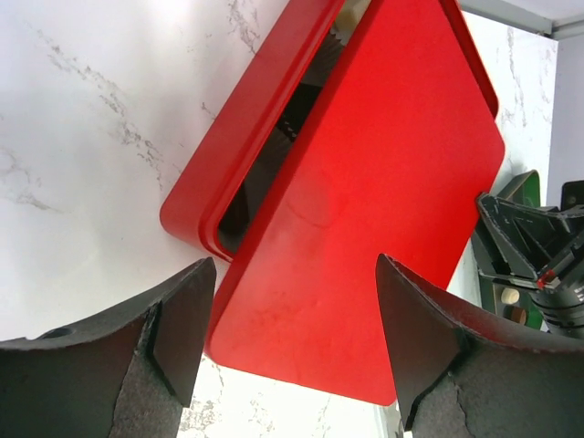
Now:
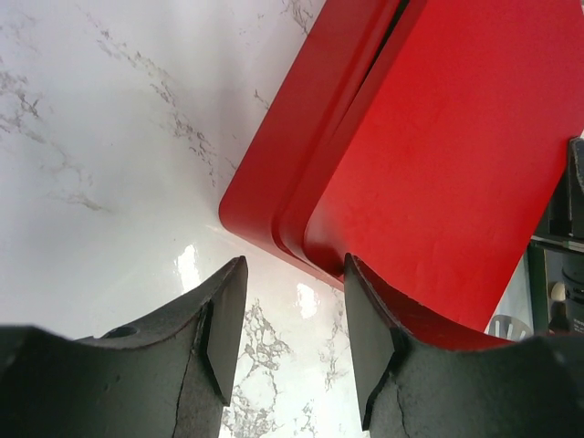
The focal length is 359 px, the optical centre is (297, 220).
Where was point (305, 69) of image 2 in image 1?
[247, 85]
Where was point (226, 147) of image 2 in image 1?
[174, 154]
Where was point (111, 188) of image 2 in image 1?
[60, 190]
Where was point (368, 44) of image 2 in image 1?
[297, 66]
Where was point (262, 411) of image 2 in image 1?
[208, 402]
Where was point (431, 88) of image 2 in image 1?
[355, 107]
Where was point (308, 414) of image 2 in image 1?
[255, 407]
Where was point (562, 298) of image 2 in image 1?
[512, 301]
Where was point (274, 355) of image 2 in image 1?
hidden
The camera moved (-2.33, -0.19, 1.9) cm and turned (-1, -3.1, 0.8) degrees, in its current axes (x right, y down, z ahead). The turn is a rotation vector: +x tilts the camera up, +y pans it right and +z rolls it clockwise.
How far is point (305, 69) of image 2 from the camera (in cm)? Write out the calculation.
Same point in image 1: (247, 85)
Lens distortion: small
Corrected for the turn = (247, 85) rotated by (1, 3.1, -0.8) degrees = (264, 79)
Shift in x = 264 − 305 = -41 px
Pixels from centre = 264 − 297 = -33 px
Depth = (focal length × move right − pixels from centre × move ahead) / shift = (359 × (-2.33) − (-33) × 1.9) / (-41) = (-836.47 − (-62.7)) / (-41) = -773.77 / (-41) = 18.9 cm
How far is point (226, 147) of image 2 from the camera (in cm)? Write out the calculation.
Same point in image 1: (174, 154)
Lens distortion: small
Corrected for the turn = (174, 154) rotated by (1, 3.1, -0.8) degrees = (194, 150)
Shift in x = 194 − 226 = -32 px
Pixels from centre = 194 − 297 = -103 px
Depth = (focal length × move right − pixels from centre × move ahead) / shift = (359 × (-2.33) − (-103) × 1.9) / (-32) = (-836.47 − (-195.7)) / (-32) = -640.77 / (-32) = 20.0 cm
